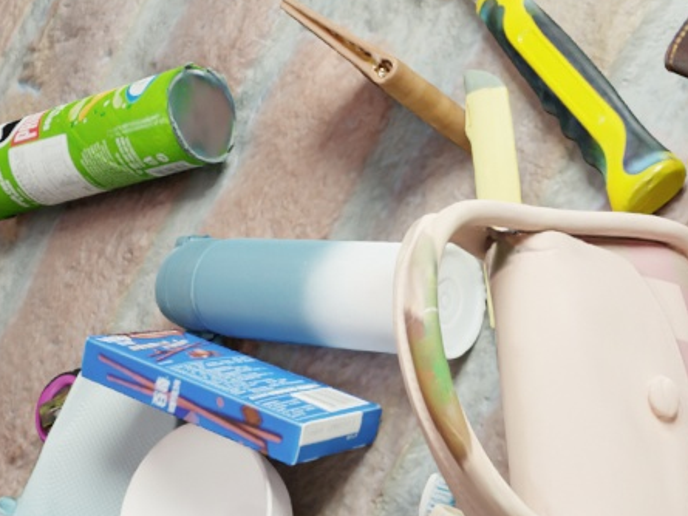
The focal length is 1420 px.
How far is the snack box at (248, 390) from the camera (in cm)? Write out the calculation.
Edge pixels: (85, 340), (364, 447)
True size parallel to the image plane ≈ 17.2 cm
Apparent size = √((364 - 85)² + (447 - 340)²) = 299 px
Depth = focal length × true size / apparent size = 1420 × 17.2 / 299 = 81.7 cm
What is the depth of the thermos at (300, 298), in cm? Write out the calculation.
Edge pixels: (156, 279), (486, 304)
True size parallel to the image plane ≈ 19.6 cm
Apparent size = √((486 - 156)² + (304 - 279)²) = 331 px
Depth = focal length × true size / apparent size = 1420 × 19.6 / 331 = 84.1 cm
